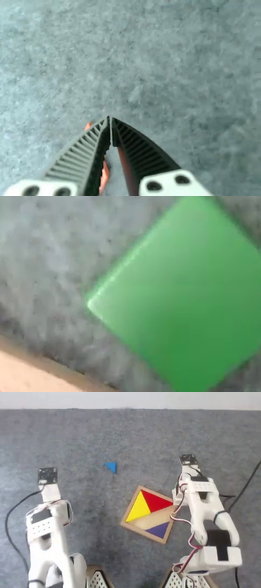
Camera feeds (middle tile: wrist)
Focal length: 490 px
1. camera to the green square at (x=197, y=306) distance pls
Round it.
11 cm.
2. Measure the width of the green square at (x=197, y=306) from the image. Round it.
4 cm.
